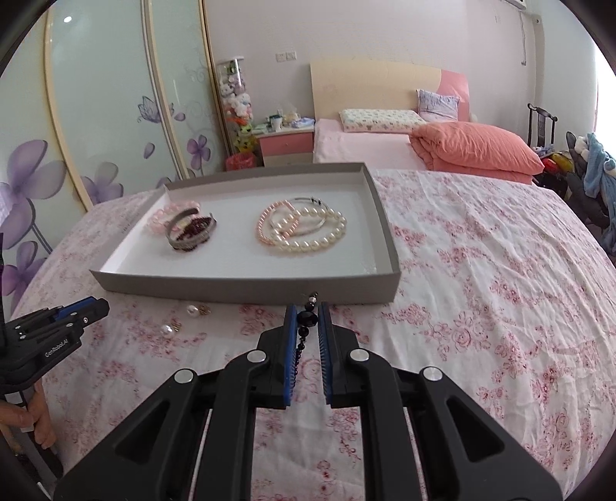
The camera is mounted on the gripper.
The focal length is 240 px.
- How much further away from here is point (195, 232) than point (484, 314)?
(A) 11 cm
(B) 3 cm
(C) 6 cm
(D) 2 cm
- (A) 11 cm
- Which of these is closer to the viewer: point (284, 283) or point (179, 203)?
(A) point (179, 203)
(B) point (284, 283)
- (B) point (284, 283)
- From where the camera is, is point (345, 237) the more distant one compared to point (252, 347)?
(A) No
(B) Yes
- (B) Yes
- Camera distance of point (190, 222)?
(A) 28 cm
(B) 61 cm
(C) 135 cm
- (A) 28 cm
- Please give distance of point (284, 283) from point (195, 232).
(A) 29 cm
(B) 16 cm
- (B) 16 cm
